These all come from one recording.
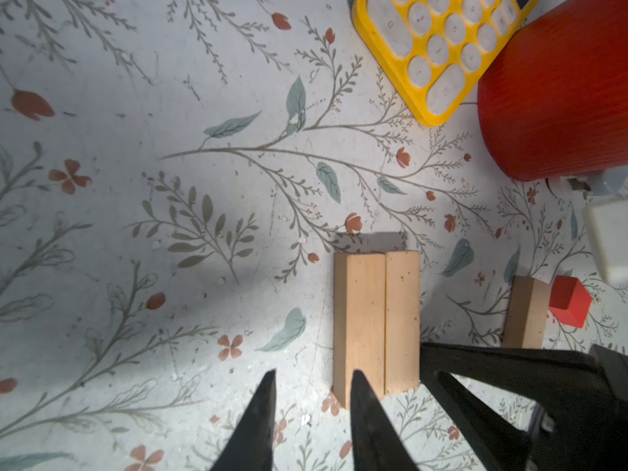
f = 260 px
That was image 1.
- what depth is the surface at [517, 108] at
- Roughly 17.3 cm.
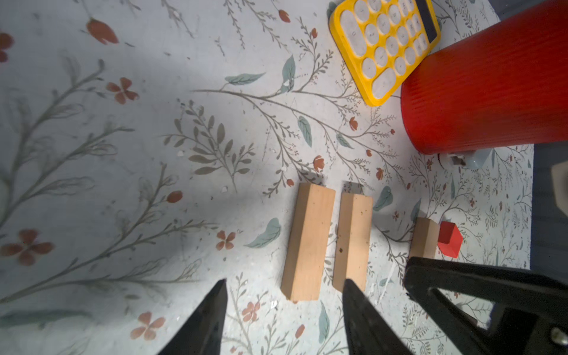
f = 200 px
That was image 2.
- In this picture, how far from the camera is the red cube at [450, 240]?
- The camera is 24.3 cm from the red cube at [450, 240].
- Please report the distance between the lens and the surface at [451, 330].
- Depth: 12.1 cm.
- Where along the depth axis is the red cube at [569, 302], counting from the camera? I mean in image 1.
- Maybe 22.1 cm.
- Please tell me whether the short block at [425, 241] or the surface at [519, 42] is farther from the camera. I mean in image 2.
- That would be the short block at [425, 241].
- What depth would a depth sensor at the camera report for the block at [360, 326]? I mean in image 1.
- Somewhere near 13.8 cm.
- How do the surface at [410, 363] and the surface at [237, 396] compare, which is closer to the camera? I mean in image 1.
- Pretty sure it's the surface at [237, 396].
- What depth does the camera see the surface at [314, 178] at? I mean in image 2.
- It's 16.0 cm away.
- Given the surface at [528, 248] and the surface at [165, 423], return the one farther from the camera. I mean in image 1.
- The farther one is the surface at [528, 248].
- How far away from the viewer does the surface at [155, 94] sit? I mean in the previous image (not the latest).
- That's 11.4 cm.
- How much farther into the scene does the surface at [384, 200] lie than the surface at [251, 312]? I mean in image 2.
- About 7.0 cm.
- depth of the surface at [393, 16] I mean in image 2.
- About 18.8 cm from the camera.
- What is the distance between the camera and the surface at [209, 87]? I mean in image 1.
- It's 12.2 cm away.
